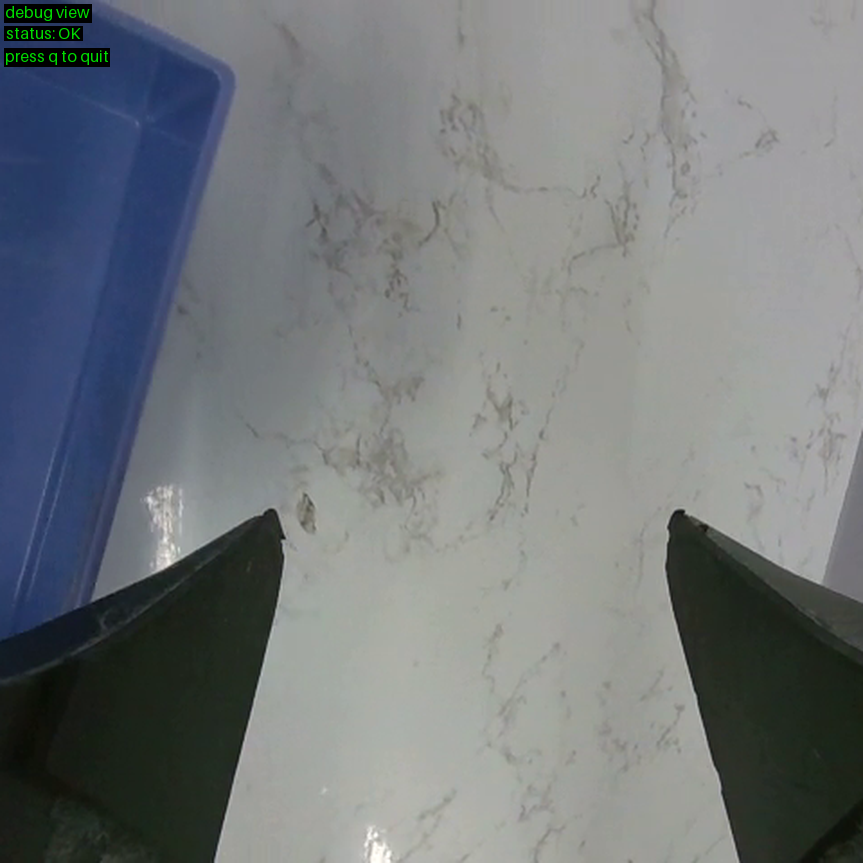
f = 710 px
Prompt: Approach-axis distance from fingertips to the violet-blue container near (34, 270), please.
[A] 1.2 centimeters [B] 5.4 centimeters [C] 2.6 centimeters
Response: [B]

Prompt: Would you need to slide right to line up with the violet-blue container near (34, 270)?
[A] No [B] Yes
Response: [A]

